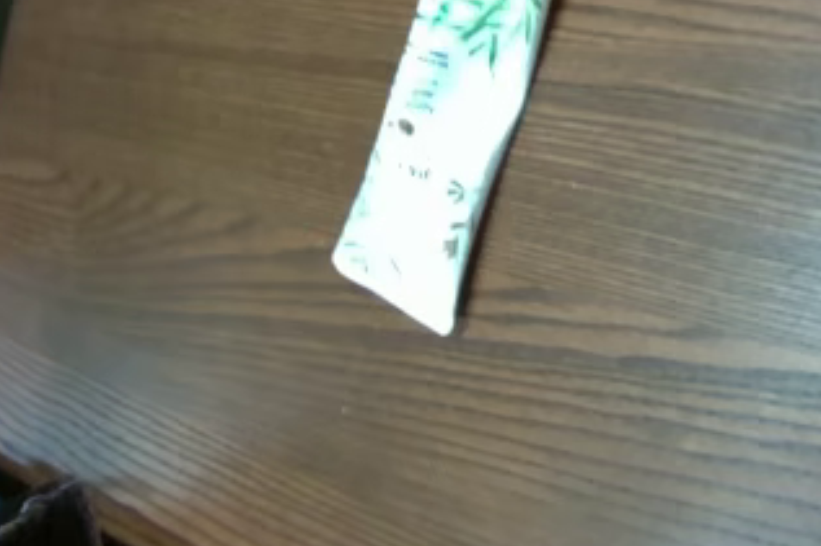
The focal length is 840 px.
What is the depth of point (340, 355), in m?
0.42
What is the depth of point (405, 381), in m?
0.40
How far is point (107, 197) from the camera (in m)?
0.52
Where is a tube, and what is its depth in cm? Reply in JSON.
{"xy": [485, 1], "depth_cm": 34.8}
